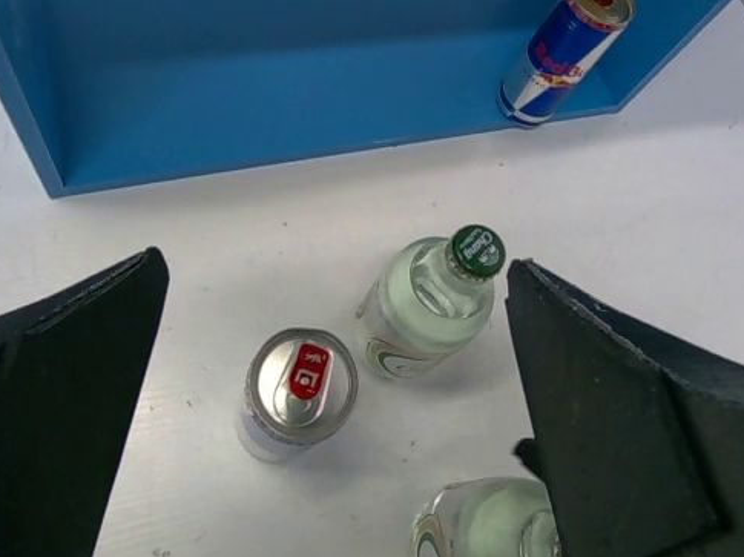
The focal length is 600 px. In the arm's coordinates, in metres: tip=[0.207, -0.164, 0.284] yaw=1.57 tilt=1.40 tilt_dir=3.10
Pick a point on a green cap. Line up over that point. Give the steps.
Green cap: pixel (477, 247)
Where the gripper would land: (267, 388)
Gap right in the picture ~ 0.089 m
Gap up in the picture ~ 0.063 m
Picture right, in the arm's axes = (cos(yaw), sin(yaw)) = (cos(1.57), sin(1.57)) = (0.001, 1.000)
Picture up, in the arm's axes = (-sin(yaw), cos(yaw)) = (-1.000, 0.001)
Move = gap right * picture right + gap up * picture up = 0.089 * (0.001, 1.000) + 0.063 * (-1.000, 0.001) = (-0.063, 0.089) m
Target = tip + move = (0.207, -0.164) + (-0.063, 0.089) = (0.144, -0.075) m
Distance to move = sqrt((-0.063)**2 + 0.089**2) = 0.109 m
Lined up before the move (within 0.02 m)? 0.109 >= 0.02, so no
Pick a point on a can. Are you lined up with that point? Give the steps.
Can: pixel (594, 11)
Where the gripper would land: (267, 388)
Gap right in the picture ~ 0.204 m
Gap up in the picture ~ 0.268 m
Picture right, in the arm's axes = (cos(yaw), sin(yaw)) = (cos(1.57), sin(1.57)) = (0.001, 1.000)
Picture up, in the arm's axes = (-sin(yaw), cos(yaw)) = (-1.000, 0.001)
Move = gap right * picture right + gap up * picture up = 0.204 * (0.001, 1.000) + 0.268 * (-1.000, 0.001) = (-0.268, 0.204) m
Target = tip + move = (0.207, -0.164) + (-0.268, 0.204) = (-0.061, 0.040) m
Distance to move = sqrt((-0.268)**2 + 0.204**2) = 0.337 m
Lined up (within 0.02 m)? 0.337 >= 0.02, so no
